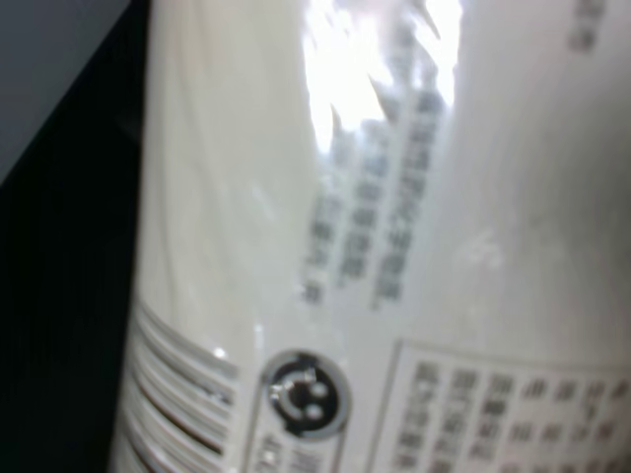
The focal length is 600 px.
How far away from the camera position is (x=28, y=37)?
528 millimetres

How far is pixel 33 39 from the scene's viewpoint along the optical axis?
20.69 inches

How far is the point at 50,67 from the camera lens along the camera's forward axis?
1.667ft

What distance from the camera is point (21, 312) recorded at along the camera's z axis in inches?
16.57

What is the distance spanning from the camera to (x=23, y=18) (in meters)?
0.539

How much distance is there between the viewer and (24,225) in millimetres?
451

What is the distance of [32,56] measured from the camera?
1.698ft
